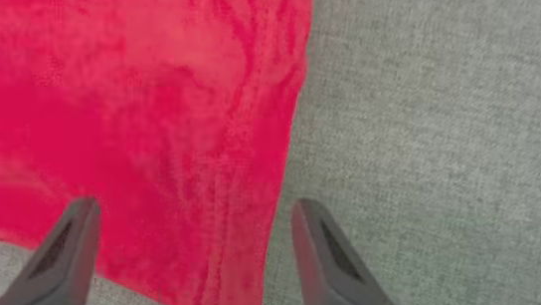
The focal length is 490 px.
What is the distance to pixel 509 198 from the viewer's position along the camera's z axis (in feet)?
0.501

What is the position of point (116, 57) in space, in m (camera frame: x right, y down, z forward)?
(-0.044, -0.027, 0.135)

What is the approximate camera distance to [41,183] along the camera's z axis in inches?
5.59

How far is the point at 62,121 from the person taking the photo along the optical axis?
0.461 ft

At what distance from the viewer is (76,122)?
5.52 inches

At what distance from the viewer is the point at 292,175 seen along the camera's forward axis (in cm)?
15.4

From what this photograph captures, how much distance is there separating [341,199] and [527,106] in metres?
0.059

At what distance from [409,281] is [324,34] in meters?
0.077

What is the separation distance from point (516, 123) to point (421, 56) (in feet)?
0.107

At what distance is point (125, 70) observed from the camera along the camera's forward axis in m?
0.135

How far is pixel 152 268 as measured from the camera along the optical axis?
145mm

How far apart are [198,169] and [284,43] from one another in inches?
1.61

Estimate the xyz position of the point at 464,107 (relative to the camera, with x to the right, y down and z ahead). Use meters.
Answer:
(0.056, -0.013, 0.154)

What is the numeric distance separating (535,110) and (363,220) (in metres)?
0.058

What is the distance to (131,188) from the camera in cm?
14.0

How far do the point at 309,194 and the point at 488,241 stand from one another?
5.1 cm

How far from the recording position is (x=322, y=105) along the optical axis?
0.507 ft

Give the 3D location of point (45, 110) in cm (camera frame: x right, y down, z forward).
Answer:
(-6.8, -1.3, 14.1)
